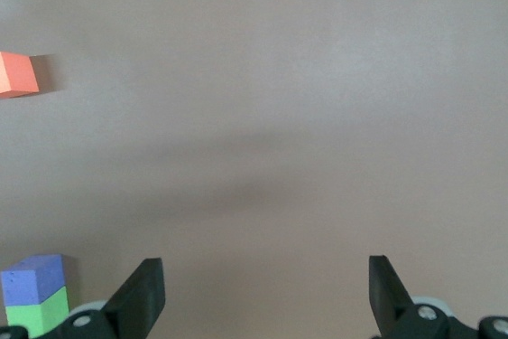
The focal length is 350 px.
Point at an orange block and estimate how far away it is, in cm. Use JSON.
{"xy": [18, 73], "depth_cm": 56.6}
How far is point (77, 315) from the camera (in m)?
0.10
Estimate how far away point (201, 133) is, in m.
0.60
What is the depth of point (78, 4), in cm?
59.0
